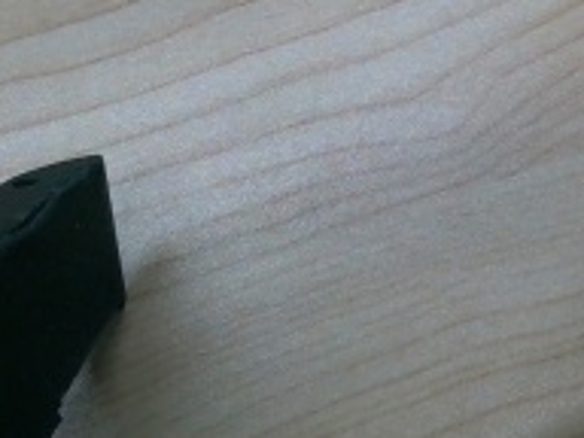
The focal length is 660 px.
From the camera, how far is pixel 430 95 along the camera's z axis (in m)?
0.109

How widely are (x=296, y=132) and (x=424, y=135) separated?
21mm

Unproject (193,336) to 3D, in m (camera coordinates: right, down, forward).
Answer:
(-0.014, 0.017, 0.099)

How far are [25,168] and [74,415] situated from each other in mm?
40

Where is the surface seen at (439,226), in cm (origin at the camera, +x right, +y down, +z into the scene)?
(2.3, 0.1, 10.1)

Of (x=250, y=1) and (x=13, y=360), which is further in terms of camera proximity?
(x=250, y=1)

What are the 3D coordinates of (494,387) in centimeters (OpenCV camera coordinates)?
(2.9, 2.4, 9.2)

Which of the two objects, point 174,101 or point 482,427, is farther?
point 174,101

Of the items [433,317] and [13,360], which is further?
[433,317]

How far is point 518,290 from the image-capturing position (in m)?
0.097

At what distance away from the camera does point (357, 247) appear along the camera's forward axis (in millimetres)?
101

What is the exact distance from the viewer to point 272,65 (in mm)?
114

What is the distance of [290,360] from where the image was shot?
0.315 ft

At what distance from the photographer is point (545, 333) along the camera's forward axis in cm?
9.4

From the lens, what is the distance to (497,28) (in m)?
0.113

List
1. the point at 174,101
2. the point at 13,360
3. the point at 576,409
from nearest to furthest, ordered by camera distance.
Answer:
the point at 13,360, the point at 576,409, the point at 174,101

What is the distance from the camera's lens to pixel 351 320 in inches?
3.83

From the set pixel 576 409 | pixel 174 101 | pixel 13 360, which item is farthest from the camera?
pixel 174 101

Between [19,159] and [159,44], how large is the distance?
30mm

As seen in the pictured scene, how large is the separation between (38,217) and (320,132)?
0.049m

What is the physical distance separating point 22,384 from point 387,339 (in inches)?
1.90

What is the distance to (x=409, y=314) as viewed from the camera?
9.7 cm
